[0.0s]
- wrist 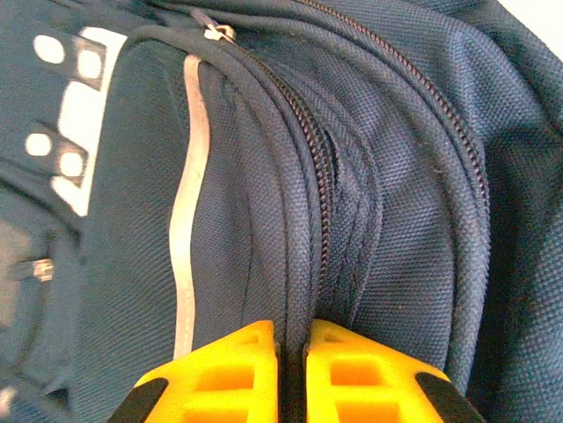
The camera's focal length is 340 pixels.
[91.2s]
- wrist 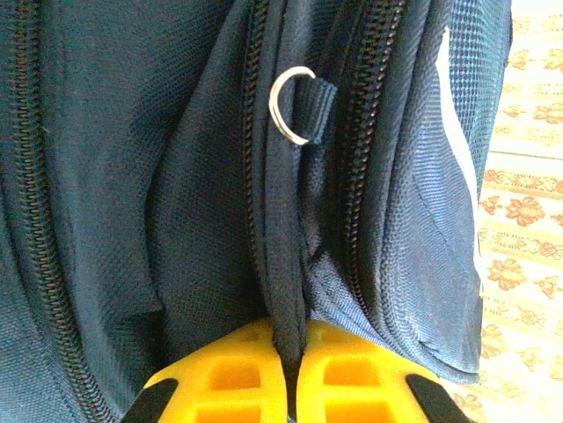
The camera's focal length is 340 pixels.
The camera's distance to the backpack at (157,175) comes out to 0.08 meters.
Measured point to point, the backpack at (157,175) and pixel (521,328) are 0.78 meters apart.
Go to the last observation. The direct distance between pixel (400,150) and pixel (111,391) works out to 0.09 meters.
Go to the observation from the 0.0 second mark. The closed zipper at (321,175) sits 0.08 meters from the camera.
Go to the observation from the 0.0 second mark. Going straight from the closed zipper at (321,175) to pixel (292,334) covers 0.04 meters.
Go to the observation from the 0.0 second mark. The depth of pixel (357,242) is 0.09 meters.
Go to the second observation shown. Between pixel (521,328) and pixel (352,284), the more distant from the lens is pixel (521,328).
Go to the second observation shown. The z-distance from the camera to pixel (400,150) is 0.07 meters.
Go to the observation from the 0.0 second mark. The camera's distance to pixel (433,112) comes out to 0.09 meters.
